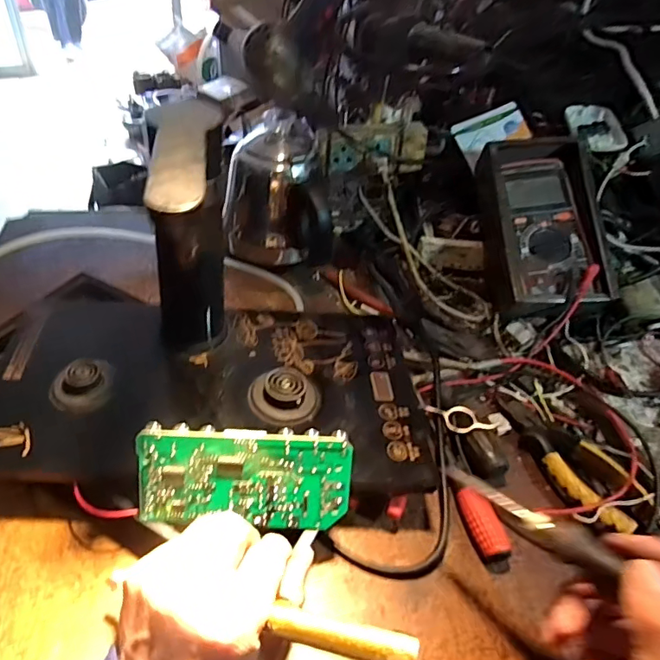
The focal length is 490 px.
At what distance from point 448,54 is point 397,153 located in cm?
11.3

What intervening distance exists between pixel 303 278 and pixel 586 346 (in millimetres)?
317

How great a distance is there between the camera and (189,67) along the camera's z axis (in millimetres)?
2522

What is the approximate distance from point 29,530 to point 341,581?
24.0 cm

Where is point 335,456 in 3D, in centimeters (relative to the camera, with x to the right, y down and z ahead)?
(0.0, 9.0, 34.5)

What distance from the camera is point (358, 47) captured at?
614 millimetres

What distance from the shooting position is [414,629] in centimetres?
34.6

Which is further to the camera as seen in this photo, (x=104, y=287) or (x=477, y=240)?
(x=477, y=240)

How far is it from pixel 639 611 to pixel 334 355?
0.279 metres

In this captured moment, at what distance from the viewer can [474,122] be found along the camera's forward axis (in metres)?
0.724

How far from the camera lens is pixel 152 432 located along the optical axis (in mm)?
322

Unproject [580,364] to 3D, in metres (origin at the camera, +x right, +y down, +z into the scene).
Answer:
(0.241, 0.039, 0.542)

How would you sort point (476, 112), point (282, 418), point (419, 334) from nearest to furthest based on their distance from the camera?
point (282, 418) → point (419, 334) → point (476, 112)

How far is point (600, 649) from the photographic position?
1.031ft

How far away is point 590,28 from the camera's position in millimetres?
838

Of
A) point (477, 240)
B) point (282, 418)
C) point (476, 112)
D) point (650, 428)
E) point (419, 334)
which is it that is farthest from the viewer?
point (476, 112)

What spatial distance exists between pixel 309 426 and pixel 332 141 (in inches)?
15.36

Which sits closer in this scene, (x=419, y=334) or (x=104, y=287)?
(x=104, y=287)

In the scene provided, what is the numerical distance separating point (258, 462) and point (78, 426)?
18.7 cm

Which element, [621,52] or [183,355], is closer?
[183,355]

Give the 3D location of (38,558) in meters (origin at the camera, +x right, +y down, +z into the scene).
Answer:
(-0.217, 0.170, 0.321)

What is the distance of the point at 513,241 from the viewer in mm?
597

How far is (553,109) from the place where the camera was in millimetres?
840
